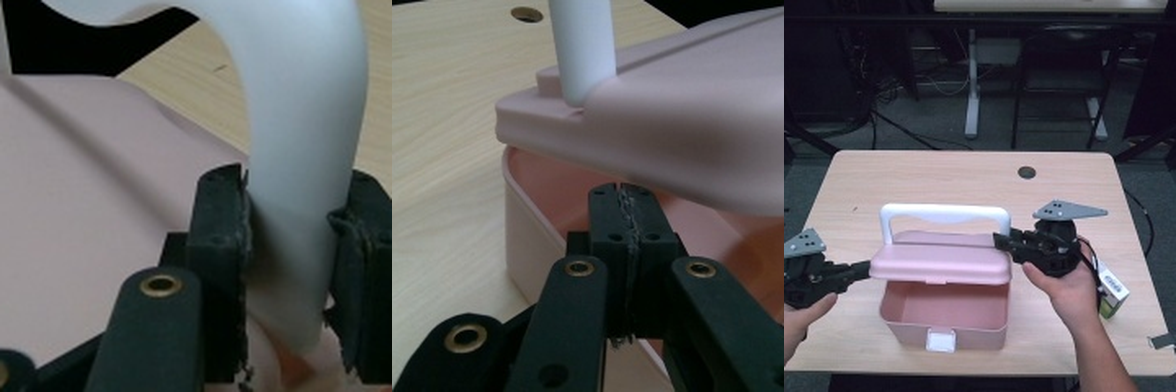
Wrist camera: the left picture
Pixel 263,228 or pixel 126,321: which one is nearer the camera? Pixel 126,321
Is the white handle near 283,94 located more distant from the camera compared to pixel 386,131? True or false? False
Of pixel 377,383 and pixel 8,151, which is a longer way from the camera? Pixel 8,151
